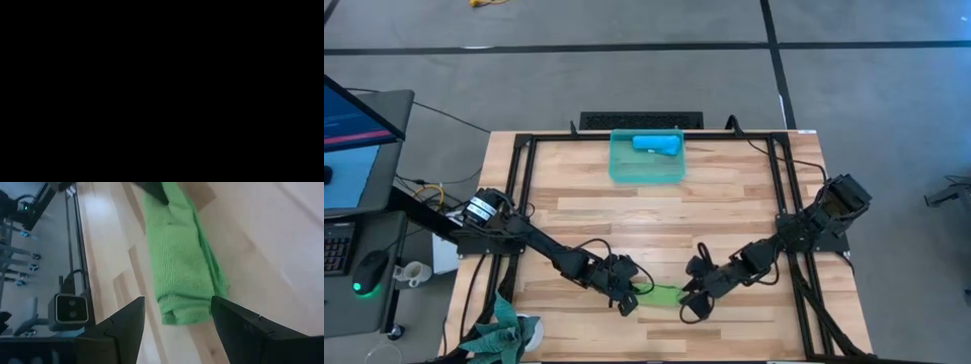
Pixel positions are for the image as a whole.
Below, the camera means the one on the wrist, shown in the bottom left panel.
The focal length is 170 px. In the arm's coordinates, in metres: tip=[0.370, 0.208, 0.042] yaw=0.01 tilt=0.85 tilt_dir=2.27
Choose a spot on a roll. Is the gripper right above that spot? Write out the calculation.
Roll: pixel (180, 268)
Going straight down, the gripper lands at: (200, 305)
Gap right in the picture ≈ -0.013 m
Gap up in the picture ≈ 0.032 m
Picture right, in the arm's axes = (cos(yaw), sin(yaw)) = (cos(0.01), sin(0.01)) = (1.000, 0.010)
Picture up, in the arm's axes = (-sin(yaw), cos(yaw)) = (-0.010, 1.000)
Move = gap right * picture right + gap up * picture up = -0.013 * (1.000, 0.010) + 0.032 * (-0.010, 1.000) = (-0.013, 0.032) m
Goal = tip + move = (0.370, 0.208) + (-0.013, 0.032) = (0.357, 0.240) m
Distance to move = sqrt((-0.013)^2 + 0.032^2) = 0.035 m
Lined up (within 0.02 m)? 0.035 >= 0.02, so no
